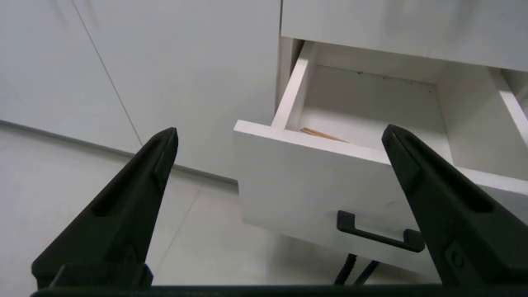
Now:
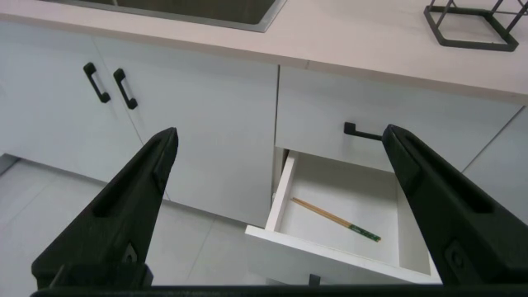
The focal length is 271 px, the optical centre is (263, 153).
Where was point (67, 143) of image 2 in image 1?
[15, 78]
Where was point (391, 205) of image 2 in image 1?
[439, 137]
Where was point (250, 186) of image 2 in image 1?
[246, 117]
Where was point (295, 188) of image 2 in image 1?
[307, 117]
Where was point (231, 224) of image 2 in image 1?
[223, 188]
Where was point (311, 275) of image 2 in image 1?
[340, 213]
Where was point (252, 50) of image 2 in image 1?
out of view
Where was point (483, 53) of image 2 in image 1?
out of view
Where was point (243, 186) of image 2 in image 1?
[237, 118]
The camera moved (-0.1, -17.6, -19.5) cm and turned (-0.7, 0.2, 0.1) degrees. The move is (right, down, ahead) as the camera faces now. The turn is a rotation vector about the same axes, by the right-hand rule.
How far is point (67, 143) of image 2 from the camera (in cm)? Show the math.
Match in image 1: (15, 78)
Lens distortion: small
With the camera's turn undone = (15, 78) rotated by (0.7, -0.2, -0.1) degrees = (12, 75)
Parallax in y = 75 - 143 = -68 px
Pixels from centre = 75 - 153 = -78 px
Depth = (focal length * move down - pixels from centre * move ahead) / parallax = (271 * (-17.6) - (-78) * (-19.5)) / (-68) = (-4769.6 - 1521) / (-68) = -6290.6 / (-68) = 92.5 cm
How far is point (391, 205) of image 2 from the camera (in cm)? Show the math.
Match in image 1: (439, 137)
Lens distortion: small
With the camera's turn undone = (439, 137) rotated by (0.7, -0.2, -0.1) degrees = (438, 133)
Parallax in y = 133 - 205 = -72 px
Pixels from centre = 133 - 153 = -20 px
Depth = (focal length * move down - pixels from centre * move ahead) / parallax = (271 * (-17.6) - (-20) * (-19.5)) / (-72) = (-4769.6 - 390) / (-72) = -5159.6 / (-72) = 71.7 cm
